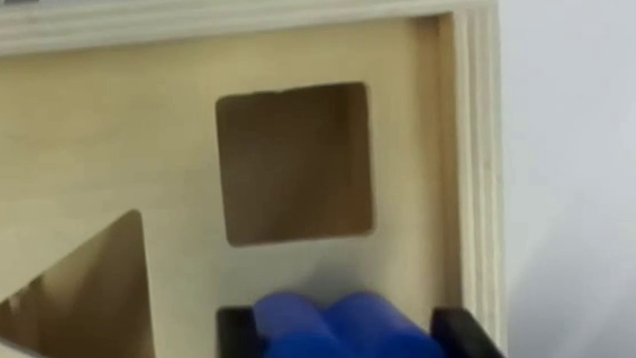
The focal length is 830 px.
Depth of the point at 130,203 from the viewer? Reply in plain English.
Answer: 0.182 m.
What is the distance between the camera and the point at 101,222? Reply in plain English.
Answer: It's 0.182 m away.
The point at 554,335 is less than 0.2 m from camera, true?
Answer: No
Tell me the distance from the viewpoint to the point at 561,178. Reply in plain English.
Answer: Depth: 0.341 m.
Is the point at 98,356 less than 0.4 m away from where the picture was taken?
Answer: Yes
More than 0.4 m between the camera and the point at 442,73?
Answer: No
